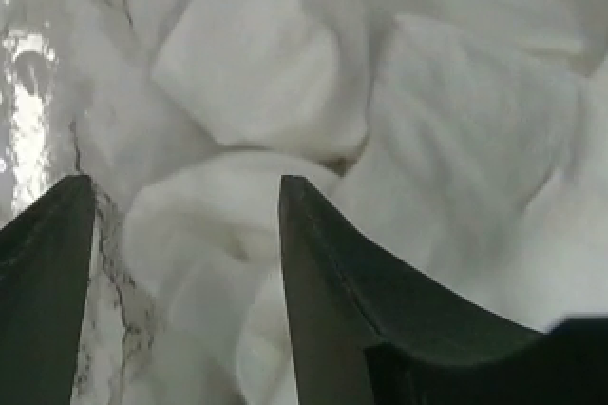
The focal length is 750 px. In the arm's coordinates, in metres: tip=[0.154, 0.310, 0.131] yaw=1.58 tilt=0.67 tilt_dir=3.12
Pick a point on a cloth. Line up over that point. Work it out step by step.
Cloth: at (426, 33)
Going straight down, the gripper lands at: (188, 97)
Offset right in the image ≈ 0.062 m
Offset up in the image ≈ 0.024 m
Image right, in the arm's axes = (cos(yaw), sin(yaw)) = (cos(1.58), sin(1.58)) = (-0.009, 1.000)
Image up, in the arm's axes = (-sin(yaw), cos(yaw)) = (-1.000, -0.009)
Move = offset right · image right + offset up · image up = 0.062 · (-0.009, 1.000) + 0.024 · (-1.000, -0.009) = (-0.025, 0.062) m
Target = tip + move = (0.154, 0.310) + (-0.025, 0.062) = (0.129, 0.372) m
Distance to move = √((-0.025)² + 0.062²) = 0.067 m
Lined up already (within 0.02 m)? 0.067 ≥ 0.02, so no
